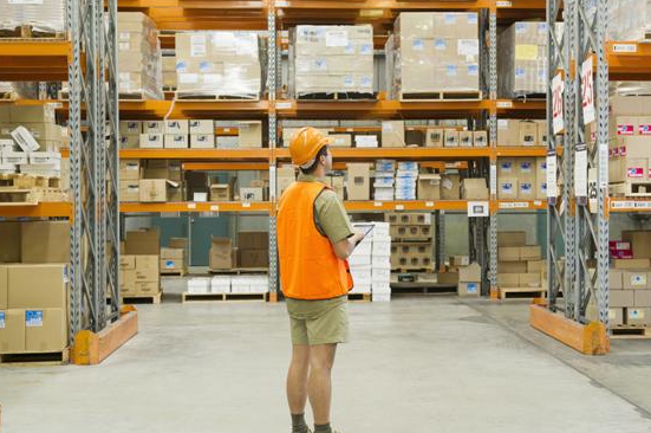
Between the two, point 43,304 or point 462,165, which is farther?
point 462,165

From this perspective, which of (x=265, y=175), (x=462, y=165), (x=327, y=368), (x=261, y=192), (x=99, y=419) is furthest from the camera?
(x=265, y=175)

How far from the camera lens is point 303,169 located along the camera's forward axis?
13.4ft

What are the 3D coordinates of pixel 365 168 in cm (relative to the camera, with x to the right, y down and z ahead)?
(59, -70, 1101)

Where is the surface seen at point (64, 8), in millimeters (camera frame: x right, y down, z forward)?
(-2238, -1782, 6591)

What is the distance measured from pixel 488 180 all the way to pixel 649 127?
4.27 m

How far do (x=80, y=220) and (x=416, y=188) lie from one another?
5.59 m

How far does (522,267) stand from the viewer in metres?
11.4

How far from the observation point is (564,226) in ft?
25.5

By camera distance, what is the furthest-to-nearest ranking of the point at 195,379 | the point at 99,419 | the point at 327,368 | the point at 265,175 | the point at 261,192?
1. the point at 265,175
2. the point at 261,192
3. the point at 195,379
4. the point at 99,419
5. the point at 327,368

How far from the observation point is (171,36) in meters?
12.9

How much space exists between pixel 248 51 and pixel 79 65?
417cm

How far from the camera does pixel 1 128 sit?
7.21 m

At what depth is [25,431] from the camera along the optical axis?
4.77m

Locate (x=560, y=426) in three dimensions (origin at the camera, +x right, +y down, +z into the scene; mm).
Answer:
(1437, 1282, 4558)

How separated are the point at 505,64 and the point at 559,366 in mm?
6334

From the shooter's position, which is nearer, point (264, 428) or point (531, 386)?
point (264, 428)

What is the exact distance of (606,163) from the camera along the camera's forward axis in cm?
673

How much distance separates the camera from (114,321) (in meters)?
8.14

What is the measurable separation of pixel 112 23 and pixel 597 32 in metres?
5.04

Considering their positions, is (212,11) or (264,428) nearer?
(264,428)

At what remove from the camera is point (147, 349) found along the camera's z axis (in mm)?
7490

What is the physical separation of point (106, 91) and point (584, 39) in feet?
16.8
